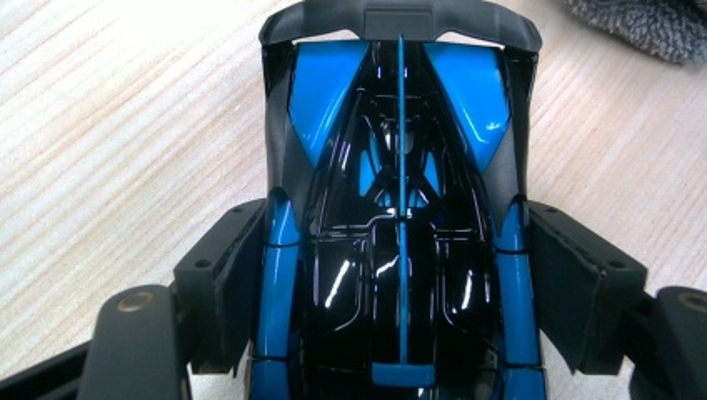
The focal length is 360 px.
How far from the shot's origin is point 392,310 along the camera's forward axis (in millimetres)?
69

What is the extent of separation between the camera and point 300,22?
80 mm

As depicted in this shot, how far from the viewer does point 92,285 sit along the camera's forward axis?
0.10 m

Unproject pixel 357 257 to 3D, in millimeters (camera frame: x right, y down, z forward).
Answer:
(1, 11, 72)

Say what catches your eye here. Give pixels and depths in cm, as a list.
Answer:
- blue-and-black toy car (399, 207): 7.3 cm

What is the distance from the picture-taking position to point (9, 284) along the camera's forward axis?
0.345 feet

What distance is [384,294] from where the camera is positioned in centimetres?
7.0

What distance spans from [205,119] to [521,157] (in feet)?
0.32

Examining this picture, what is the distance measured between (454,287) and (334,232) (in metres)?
0.03

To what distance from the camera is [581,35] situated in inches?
5.07

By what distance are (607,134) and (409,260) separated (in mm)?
94

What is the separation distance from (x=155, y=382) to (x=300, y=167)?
0.150 feet

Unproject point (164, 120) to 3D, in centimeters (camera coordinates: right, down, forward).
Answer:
(-6.3, -2.6, 11.9)

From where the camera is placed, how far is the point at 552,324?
73 millimetres

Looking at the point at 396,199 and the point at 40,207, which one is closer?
the point at 396,199

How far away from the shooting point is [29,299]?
4.10 inches

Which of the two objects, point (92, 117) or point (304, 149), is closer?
point (304, 149)
